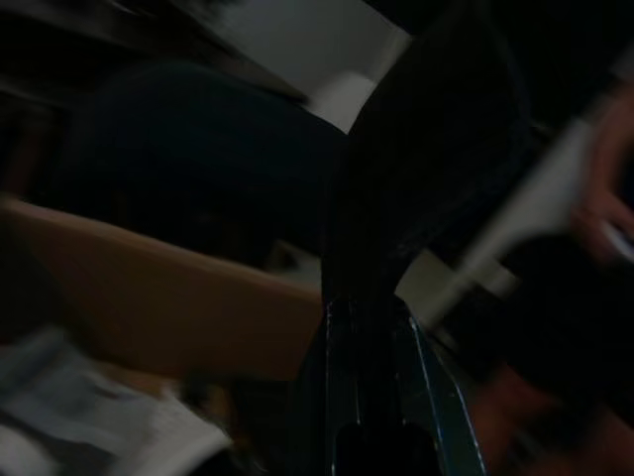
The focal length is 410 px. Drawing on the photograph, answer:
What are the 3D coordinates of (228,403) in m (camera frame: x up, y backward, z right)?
(-0.187, -0.451, -0.103)

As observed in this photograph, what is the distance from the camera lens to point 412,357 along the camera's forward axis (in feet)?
0.247

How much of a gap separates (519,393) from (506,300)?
190mm

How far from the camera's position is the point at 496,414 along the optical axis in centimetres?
84.8

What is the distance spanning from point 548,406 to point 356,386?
0.936m

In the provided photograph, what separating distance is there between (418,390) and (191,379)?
0.440 metres

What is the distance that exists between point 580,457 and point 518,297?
340 millimetres

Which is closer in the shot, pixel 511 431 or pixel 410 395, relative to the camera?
pixel 410 395

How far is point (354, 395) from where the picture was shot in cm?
7.0

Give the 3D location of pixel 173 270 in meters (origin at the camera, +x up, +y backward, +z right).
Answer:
(-0.034, -0.401, -0.146)

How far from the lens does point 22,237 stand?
0.353 metres

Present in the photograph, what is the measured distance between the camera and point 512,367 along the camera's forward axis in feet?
2.752

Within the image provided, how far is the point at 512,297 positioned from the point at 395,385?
35.49 inches

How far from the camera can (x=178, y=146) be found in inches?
18.49

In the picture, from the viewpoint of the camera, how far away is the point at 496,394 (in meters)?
0.850

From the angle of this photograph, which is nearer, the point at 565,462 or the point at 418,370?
the point at 418,370

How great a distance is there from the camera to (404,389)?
0.229 feet

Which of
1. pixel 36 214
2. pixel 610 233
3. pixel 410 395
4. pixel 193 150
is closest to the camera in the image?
pixel 410 395

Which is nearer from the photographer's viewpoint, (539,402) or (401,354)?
(401,354)

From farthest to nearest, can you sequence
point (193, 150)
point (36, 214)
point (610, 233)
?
point (610, 233), point (193, 150), point (36, 214)

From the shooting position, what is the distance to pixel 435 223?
75 millimetres

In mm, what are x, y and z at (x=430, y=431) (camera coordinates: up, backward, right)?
(-31, -63, 17)
